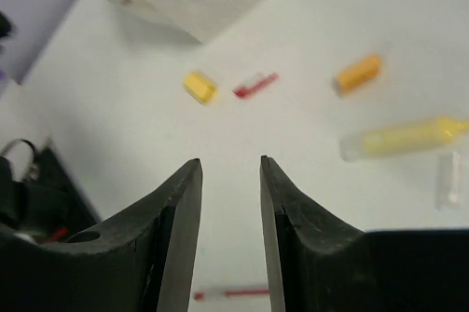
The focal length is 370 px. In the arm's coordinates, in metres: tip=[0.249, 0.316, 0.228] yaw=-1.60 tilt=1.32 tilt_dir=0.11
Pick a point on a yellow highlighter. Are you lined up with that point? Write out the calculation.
Yellow highlighter: at (424, 134)
Going straight down, the gripper lands at: (351, 222)
Error right in the picture ≈ 0.069 m
Error up in the picture ≈ 0.062 m
Picture right, in the arm's axes = (cos(yaw), sin(yaw)) = (cos(-1.60), sin(-1.60)) = (-0.029, -1.000)
Picture up, in the arm's axes = (-sin(yaw), cos(yaw)) = (1.000, -0.029)
Move = error right × picture right + error up × picture up = 0.069 × (-0.029, -1.000) + 0.062 × (1.000, -0.029) = (0.060, -0.071) m
Goal = tip + move = (0.249, 0.316) + (0.060, -0.071) = (0.309, 0.245) m
Distance to move = √(0.060² + (-0.071)²) = 0.093 m
Lined up (within 0.02 m)? 0.093 ≥ 0.02, so no
